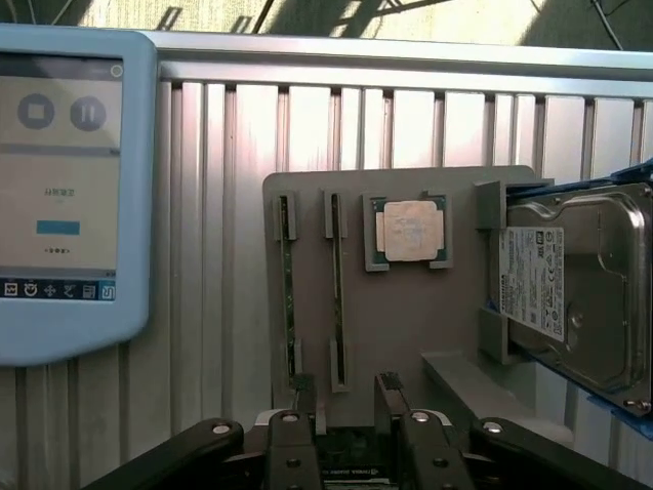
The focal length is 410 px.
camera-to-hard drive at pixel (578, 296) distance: 0.202 m
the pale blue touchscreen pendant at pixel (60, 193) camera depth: 0.271 m
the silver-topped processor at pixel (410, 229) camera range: 0.293 m
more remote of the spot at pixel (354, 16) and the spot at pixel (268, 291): the spot at pixel (354, 16)
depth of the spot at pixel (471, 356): 0.314 m
